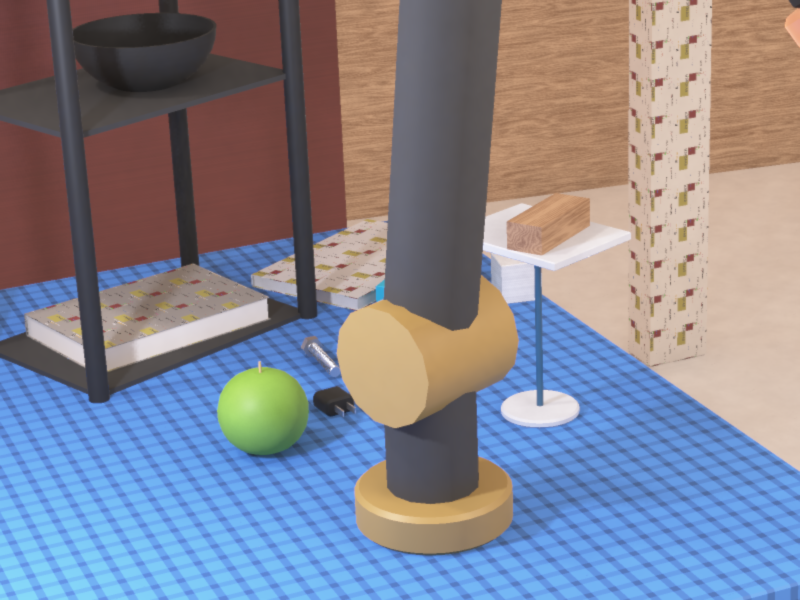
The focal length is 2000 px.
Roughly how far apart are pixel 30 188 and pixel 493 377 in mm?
1085

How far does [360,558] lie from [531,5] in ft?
12.279

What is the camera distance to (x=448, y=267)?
1.573m

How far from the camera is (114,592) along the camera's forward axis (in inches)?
63.35

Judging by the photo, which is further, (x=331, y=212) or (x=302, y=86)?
(x=331, y=212)

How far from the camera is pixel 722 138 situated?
552.4 centimetres

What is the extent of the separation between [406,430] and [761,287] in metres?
3.207

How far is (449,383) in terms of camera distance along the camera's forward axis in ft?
5.244

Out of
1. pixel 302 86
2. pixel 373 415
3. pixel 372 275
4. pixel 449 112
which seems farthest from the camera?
pixel 372 275

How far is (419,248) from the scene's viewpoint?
1567 mm

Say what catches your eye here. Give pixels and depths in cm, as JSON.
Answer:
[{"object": "charger", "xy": [334, 401], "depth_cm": 190.4}, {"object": "bolt", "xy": [318, 353], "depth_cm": 202.0}]

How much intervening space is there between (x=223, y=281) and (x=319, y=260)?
0.142 metres

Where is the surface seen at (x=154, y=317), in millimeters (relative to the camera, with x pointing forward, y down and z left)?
(2084, 18, 256)

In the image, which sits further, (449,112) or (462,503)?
(462,503)

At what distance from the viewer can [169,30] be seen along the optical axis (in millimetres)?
2084

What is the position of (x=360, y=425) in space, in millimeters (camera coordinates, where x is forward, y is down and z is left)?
(1888, 119, 37)

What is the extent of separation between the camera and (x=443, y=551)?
1.640 metres

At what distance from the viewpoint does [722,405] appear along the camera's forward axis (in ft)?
13.495
